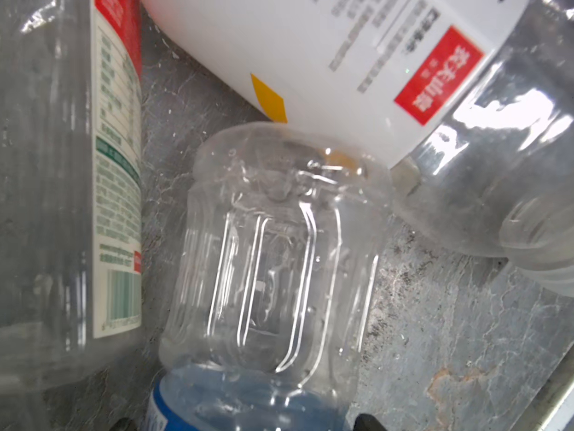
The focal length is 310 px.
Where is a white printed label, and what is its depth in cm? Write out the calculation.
Pixel: (115, 90)
Edge pixels: (115, 31), (117, 333)
Size in pixels = √((117 - 115)² + (333 - 31)²) = 302 px
Real size ≈ 7.9 cm
Depth = focal length · real size / size in pixels = 310 · 7.9 / 302 = 8.1 cm
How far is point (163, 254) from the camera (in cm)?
13.2
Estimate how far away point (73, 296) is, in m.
0.070
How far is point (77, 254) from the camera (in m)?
0.072
